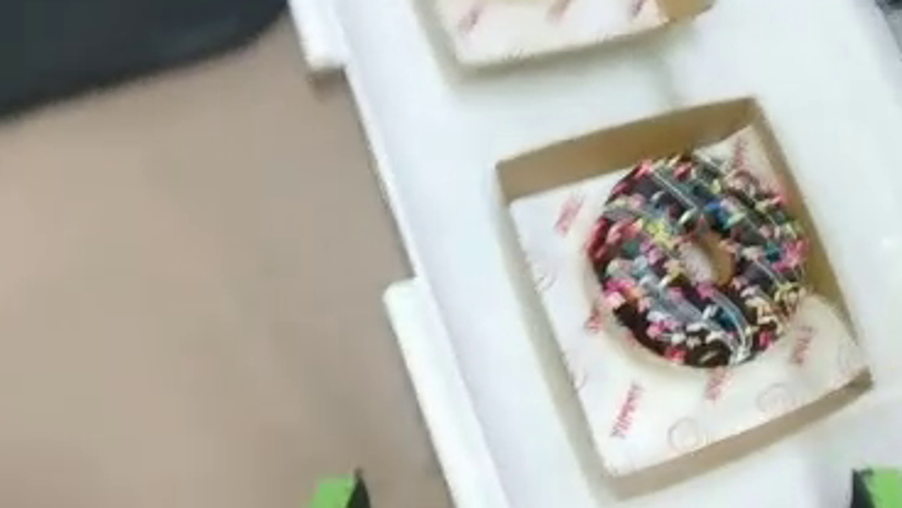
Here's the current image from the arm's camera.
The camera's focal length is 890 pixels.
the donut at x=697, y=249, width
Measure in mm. 89
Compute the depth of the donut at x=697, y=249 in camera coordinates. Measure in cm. 36.5
